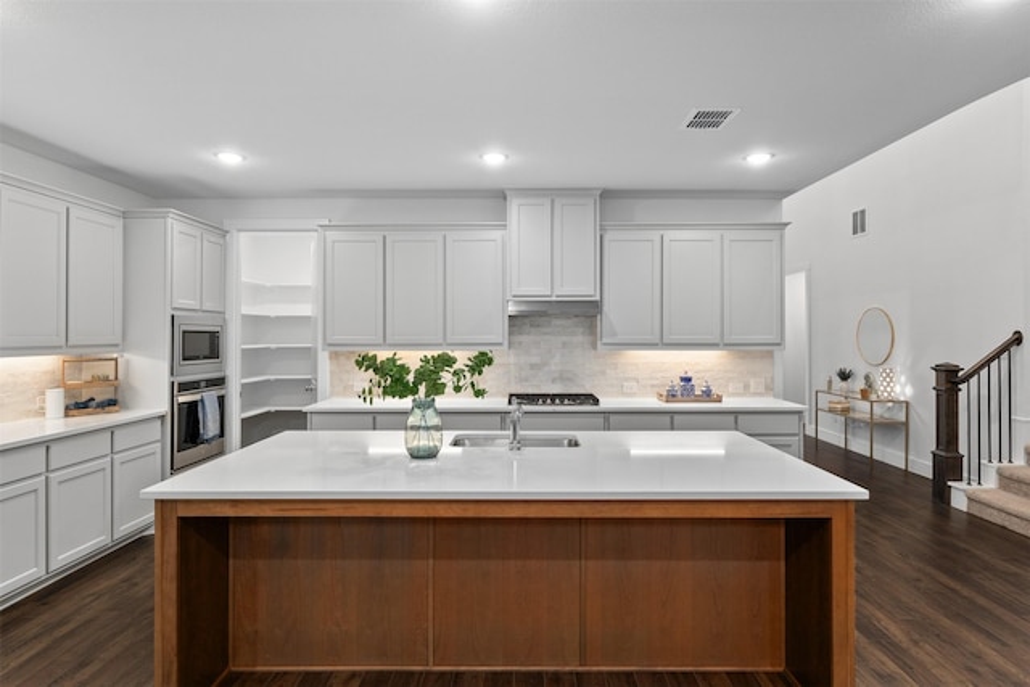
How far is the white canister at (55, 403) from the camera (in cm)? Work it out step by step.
Edges: (54, 387), (54, 419)
True size ≈ 21.2 cm
Size in the image = 419 - 387 = 32 px
Focal length ≈ 600 px
Depth = focal length * true size / size in the image = 600 * 21.2 / 32 = 397.5 cm
